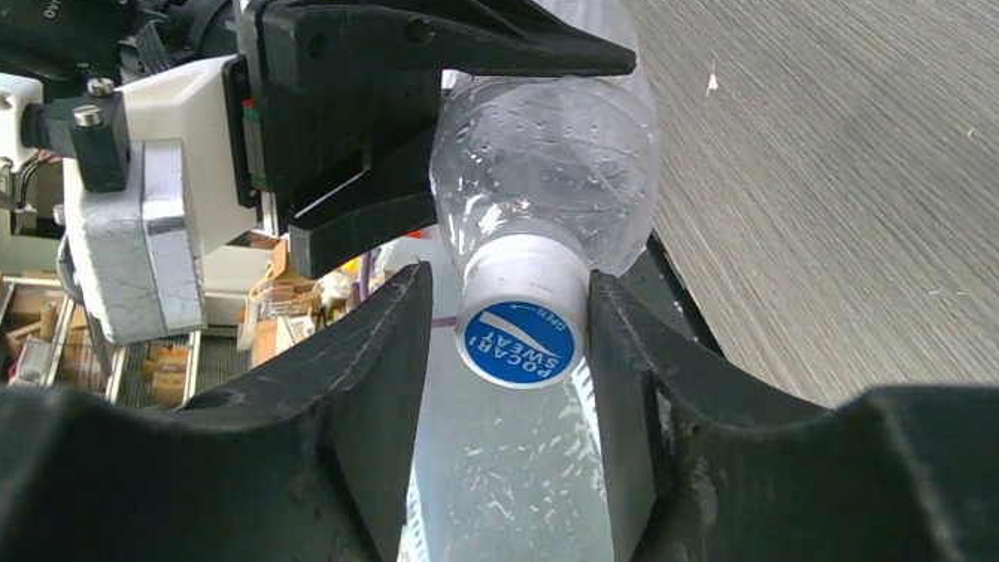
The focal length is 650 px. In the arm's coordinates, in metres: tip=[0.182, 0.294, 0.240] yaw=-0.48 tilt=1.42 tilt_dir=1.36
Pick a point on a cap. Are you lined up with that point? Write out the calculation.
Cap: at (527, 278)
Where the gripper would land if lowered vertically: (506, 279)
Offset right in the image ~ 0.013 m
Offset up in the image ~ -0.002 m
Image right, in the arm's axes = (cos(yaw), sin(yaw)) = (cos(-0.48), sin(-0.48)) = (0.887, -0.462)
Image up, in the arm's axes = (-sin(yaw), cos(yaw)) = (0.462, 0.887)
Move = offset right * image right + offset up * image up = 0.013 * (0.887, -0.462) + (-0.002) * (0.462, 0.887) = (0.011, -0.008) m
Target = tip + move = (0.182, 0.294) + (0.011, -0.008) = (0.193, 0.286) m
Distance to move = sqrt(0.011**2 + (-0.008)**2) = 0.014 m
Lined up (within 0.02 m)? 0.014 < 0.02, so yes
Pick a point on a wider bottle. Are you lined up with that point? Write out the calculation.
Wider bottle: at (544, 170)
Where the gripper would land if lowered vertically: (506, 279)
Offset right in the image ~ -0.008 m (measured in the arm's xy plane; from this camera angle, the point appears right of the landing spot)
Offset up in the image ~ 0.034 m
Image right, in the arm's axes = (cos(yaw), sin(yaw)) = (cos(-0.48), sin(-0.48)) = (0.887, -0.462)
Image up, in the arm's axes = (-sin(yaw), cos(yaw)) = (0.462, 0.887)
Move = offset right * image right + offset up * image up = -0.008 * (0.887, -0.462) + 0.034 * (0.462, 0.887) = (0.009, 0.034) m
Target = tip + move = (0.182, 0.294) + (0.009, 0.034) = (0.191, 0.328) m
Distance to move = sqrt(0.009**2 + 0.034**2) = 0.035 m
Lined up (within 0.02 m)? 0.035 >= 0.02, so no
